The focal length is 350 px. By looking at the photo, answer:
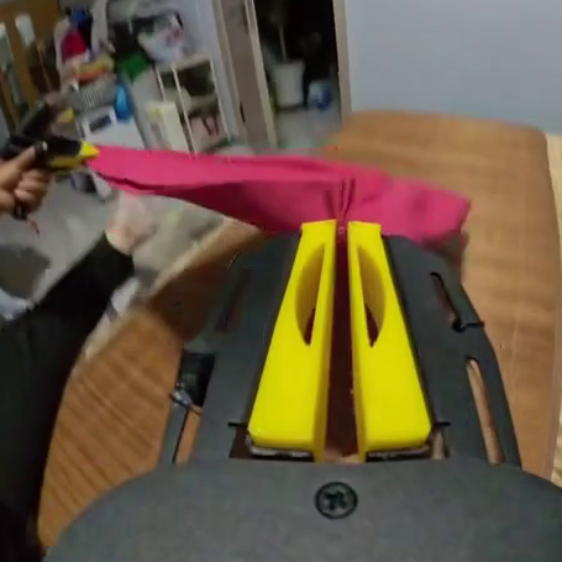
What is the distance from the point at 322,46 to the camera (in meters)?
3.50

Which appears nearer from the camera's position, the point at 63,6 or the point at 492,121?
the point at 492,121

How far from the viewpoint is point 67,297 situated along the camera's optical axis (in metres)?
0.87

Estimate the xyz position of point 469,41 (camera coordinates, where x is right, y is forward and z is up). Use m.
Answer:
(1.125, 1.563, 1.460)

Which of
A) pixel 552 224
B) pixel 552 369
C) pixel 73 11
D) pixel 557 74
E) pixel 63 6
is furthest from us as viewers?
pixel 63 6

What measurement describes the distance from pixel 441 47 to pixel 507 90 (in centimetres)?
51.1

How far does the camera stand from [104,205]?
2949 mm

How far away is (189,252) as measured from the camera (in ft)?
3.50

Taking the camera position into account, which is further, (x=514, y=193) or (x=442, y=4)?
(x=442, y=4)

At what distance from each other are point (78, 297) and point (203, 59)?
2.85 meters

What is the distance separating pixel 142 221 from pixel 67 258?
179.9 cm

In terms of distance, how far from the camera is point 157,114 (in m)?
2.81

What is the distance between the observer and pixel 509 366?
0.57 metres

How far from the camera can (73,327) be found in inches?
32.76

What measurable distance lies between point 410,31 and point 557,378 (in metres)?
2.23

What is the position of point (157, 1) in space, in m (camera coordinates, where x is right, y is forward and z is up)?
(-1.382, 2.681, 2.737)

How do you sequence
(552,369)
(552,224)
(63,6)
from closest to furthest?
(552,369) → (552,224) → (63,6)

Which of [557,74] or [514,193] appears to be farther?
[557,74]

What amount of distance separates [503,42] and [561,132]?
2.196 ft

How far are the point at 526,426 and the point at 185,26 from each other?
3.80 meters

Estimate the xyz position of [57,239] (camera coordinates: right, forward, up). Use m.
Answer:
(-2.016, 2.758, 0.316)

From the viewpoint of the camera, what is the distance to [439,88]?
1.89 meters

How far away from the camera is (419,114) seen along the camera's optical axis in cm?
151.7
